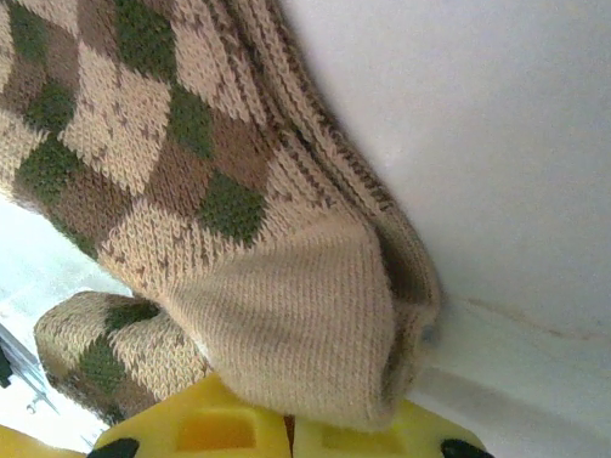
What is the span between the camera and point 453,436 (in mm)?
65

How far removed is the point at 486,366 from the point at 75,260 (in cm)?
14.4

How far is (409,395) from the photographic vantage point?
0.10 meters

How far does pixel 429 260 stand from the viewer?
0.248 feet

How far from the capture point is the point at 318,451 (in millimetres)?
62

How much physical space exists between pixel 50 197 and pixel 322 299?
6.8cm

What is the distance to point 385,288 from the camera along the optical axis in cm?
7.1

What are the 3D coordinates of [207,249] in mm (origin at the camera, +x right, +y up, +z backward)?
(-18, -4, -86)

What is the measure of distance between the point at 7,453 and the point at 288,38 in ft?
0.30

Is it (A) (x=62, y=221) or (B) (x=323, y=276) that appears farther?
(A) (x=62, y=221)

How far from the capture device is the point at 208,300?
82mm

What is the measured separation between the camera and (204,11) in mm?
70

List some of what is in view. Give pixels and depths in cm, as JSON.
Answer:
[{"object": "checkered sock", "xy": [141, 142], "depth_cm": 8.8}]

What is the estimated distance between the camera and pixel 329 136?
72 mm

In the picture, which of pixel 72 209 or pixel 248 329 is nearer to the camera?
pixel 248 329

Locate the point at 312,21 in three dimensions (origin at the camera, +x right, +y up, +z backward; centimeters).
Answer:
(0.1, 2.9, -6.6)
